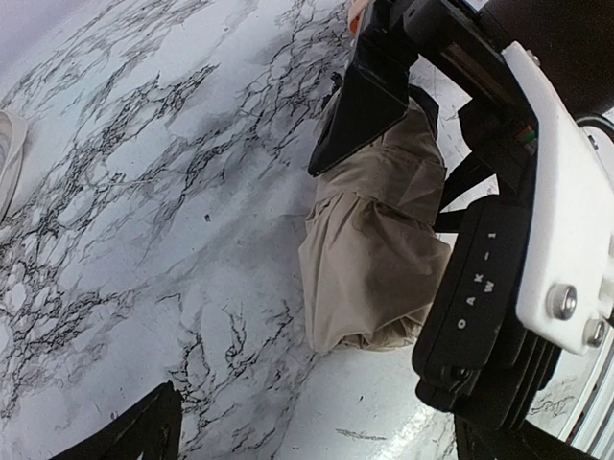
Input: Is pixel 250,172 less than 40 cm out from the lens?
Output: Yes
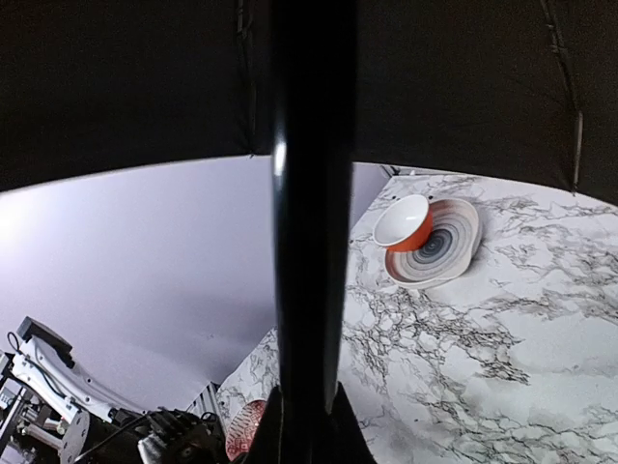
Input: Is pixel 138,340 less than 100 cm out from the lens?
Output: Yes
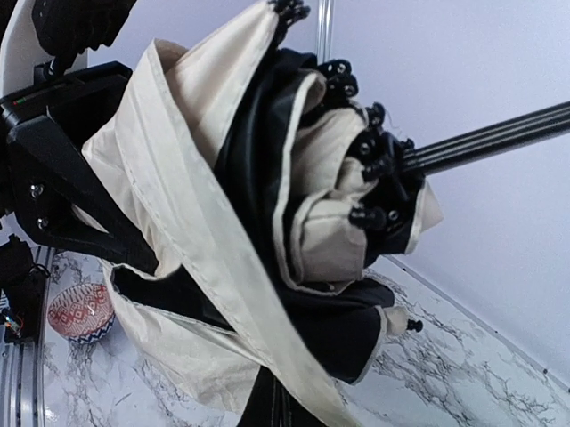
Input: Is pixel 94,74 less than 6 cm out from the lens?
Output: No
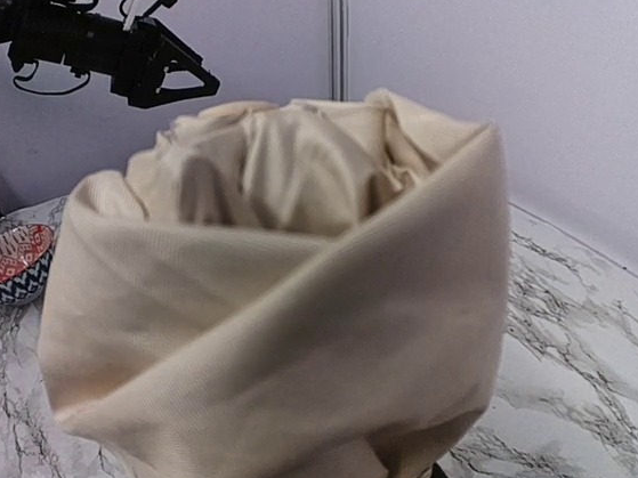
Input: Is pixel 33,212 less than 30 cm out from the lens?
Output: No
